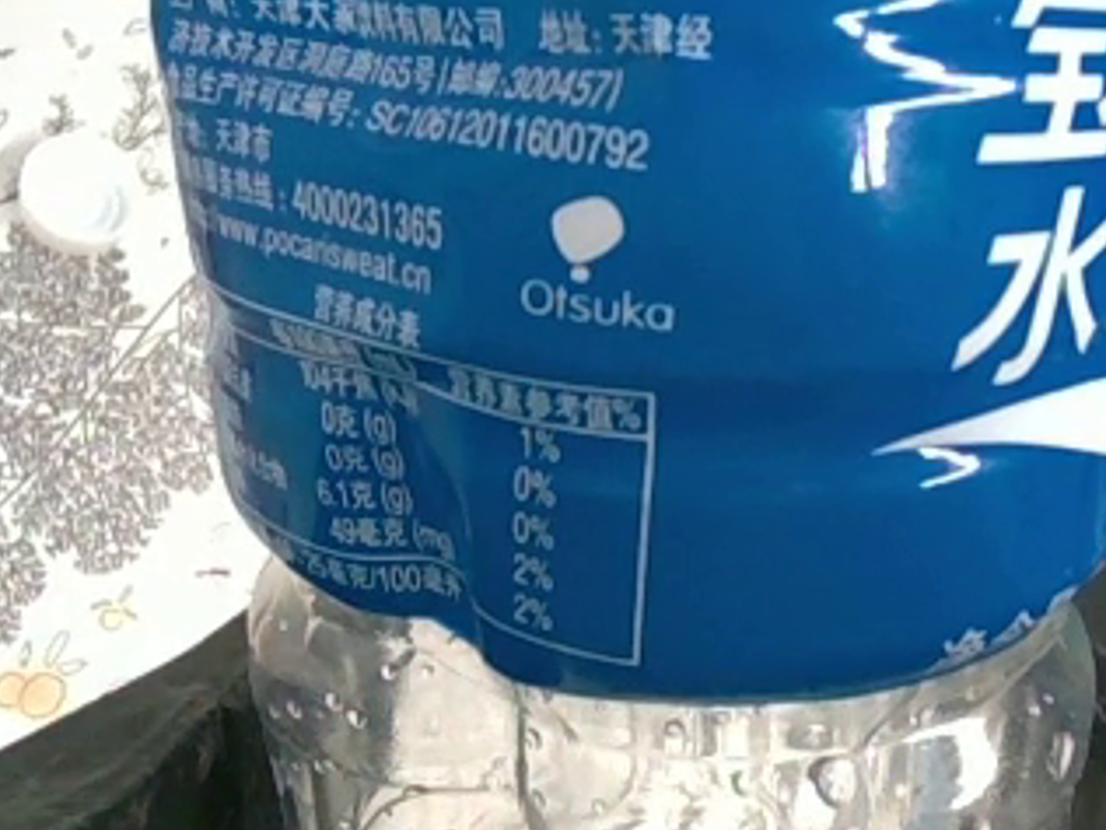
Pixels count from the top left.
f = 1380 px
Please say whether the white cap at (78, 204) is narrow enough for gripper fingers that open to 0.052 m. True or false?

true

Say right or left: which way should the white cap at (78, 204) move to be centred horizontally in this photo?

right

